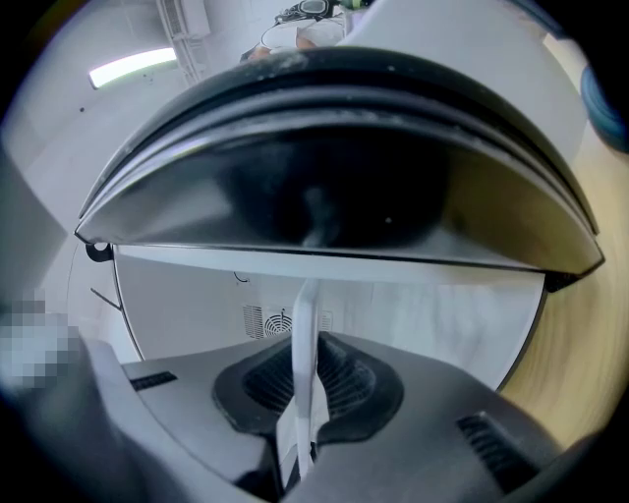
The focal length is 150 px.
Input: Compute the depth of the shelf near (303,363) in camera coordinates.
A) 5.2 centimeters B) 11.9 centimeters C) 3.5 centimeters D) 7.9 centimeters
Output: D
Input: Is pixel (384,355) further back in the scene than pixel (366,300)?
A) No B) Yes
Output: A
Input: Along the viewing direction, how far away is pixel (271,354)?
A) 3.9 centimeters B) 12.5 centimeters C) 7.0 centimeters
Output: C
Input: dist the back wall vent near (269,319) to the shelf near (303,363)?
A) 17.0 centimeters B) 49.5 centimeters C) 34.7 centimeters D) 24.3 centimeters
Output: D
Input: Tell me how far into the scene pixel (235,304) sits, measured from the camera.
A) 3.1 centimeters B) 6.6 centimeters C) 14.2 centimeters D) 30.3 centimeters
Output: D
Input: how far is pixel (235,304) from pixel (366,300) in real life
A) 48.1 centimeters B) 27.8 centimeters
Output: B
